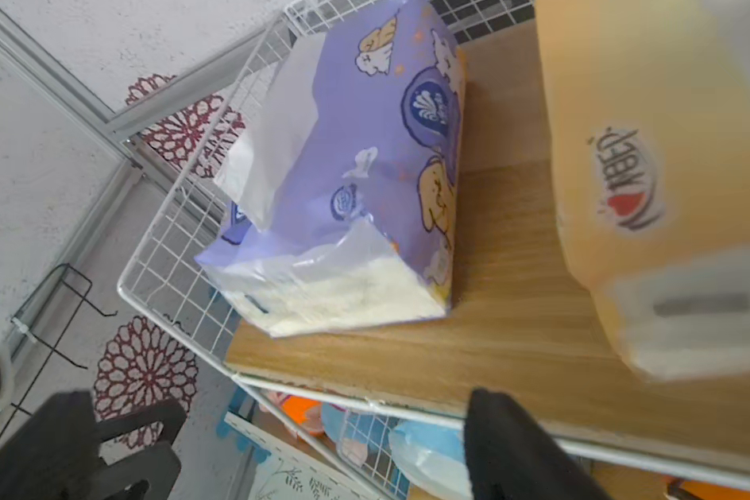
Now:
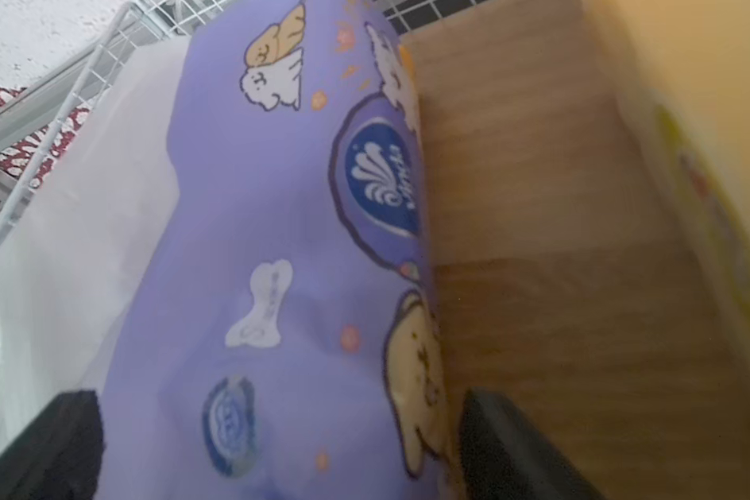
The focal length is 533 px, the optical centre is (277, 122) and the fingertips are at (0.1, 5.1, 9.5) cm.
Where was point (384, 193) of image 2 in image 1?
[429, 114]
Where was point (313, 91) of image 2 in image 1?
[397, 64]
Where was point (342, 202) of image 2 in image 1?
[406, 118]
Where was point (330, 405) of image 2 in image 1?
[390, 196]
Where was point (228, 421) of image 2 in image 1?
[343, 201]
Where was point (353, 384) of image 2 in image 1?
[402, 190]
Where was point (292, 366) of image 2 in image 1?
[374, 183]
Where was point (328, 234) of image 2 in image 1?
[397, 132]
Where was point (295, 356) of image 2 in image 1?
[376, 181]
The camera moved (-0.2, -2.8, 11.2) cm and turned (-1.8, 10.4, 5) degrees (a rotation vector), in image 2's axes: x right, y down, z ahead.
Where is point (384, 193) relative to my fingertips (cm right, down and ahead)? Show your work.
Same point in image 1: (429, 114)
Lens distortion: small
With the camera's turn undone = (429, 114) rotated by (1.8, -10.4, -5) degrees = (327, 89)
Parallax in y = 89 - 193 = -104 px
Pixels from centre = 89 - 122 = -33 px
Depth = (focal length * move down - pixels from centre * move ahead) / parallax = (533 * (-2.8) - (-33) * 11.2) / (-104) = (-1492.4 - (-369.6)) / (-104) = -1122.8 / (-104) = 10.8 cm
Right of the camera = (x - centre x) * depth / focal length = (384 - 277) * 10.8 / 533 = 2.2 cm
Down from the camera = (y - centre y) * depth / focal length = (193 - 122) * 10.8 / 533 = 1.4 cm
Offset = (right, down, depth) - fingertips = (2.2, 1.4, 10.8) - (0.1, 5.1, 9.5) = (2.1, -3.7, 1.3) cm
Between the fingers? no
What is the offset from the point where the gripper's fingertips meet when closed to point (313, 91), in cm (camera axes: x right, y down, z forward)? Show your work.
Same point in image 1: (397, 64)
Lens distortion: small, but non-square pixels can throw off triangulation
Depth: about 13.7 cm
Right of the camera = (x - centre x) * depth / focal length = (313 - 277) * 13.7 / 533 = 0.9 cm
Down from the camera = (y - centre y) * depth / focal length = (91 - 122) * 13.7 / 533 = -0.8 cm
Offset = (right, down, depth) - fingertips = (0.9, -0.8, 13.7) - (0.1, 5.1, 9.5) = (0.8, -5.9, 4.2) cm
Between the fingers? no
